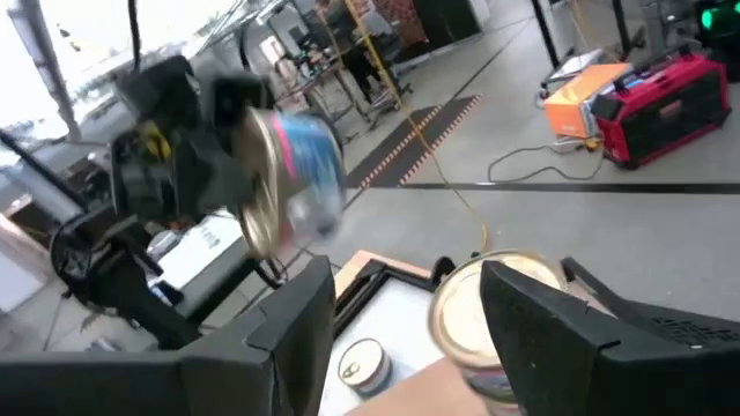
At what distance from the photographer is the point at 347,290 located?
83.8 cm

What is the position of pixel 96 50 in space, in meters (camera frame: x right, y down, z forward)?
(-3.154, -1.810, 4.170)

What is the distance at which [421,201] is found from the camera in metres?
2.78

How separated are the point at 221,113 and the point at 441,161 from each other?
113.84 inches

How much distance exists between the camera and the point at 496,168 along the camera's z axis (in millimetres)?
2600

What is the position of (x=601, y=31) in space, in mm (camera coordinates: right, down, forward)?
(1760, -1392, 2878)

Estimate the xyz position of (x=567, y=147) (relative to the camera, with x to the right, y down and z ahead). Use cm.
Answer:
(121.2, -40.0, 235.4)

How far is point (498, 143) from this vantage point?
2851 millimetres

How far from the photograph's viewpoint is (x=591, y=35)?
9.620ft

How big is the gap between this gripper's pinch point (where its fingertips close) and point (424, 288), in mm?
636

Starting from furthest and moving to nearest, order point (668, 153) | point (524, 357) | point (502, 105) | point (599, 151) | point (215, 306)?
1. point (502, 105)
2. point (599, 151)
3. point (668, 153)
4. point (215, 306)
5. point (524, 357)

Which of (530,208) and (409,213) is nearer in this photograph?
(530,208)

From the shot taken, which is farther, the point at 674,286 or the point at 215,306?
the point at 674,286

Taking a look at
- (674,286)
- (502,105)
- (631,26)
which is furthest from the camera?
(502,105)

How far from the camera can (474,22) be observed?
17.280ft

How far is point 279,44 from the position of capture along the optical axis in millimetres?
4711

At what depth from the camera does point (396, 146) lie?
391.3 centimetres

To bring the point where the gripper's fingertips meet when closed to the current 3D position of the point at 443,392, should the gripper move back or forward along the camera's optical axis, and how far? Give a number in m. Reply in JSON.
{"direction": "forward", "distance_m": 0.274}

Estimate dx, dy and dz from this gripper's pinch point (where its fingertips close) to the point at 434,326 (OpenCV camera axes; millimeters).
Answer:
(27, 56, 130)

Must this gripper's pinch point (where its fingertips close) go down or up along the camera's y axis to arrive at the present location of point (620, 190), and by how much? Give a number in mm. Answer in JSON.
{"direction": "up", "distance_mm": 120}

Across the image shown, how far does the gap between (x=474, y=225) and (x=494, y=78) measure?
2.38 meters

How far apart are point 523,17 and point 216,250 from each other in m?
5.31

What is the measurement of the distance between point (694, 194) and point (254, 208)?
2.00m

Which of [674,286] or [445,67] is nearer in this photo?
[674,286]

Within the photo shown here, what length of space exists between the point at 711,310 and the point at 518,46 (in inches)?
149.54

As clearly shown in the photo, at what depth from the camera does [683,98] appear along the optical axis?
1705 millimetres

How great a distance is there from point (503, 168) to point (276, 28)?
3593mm
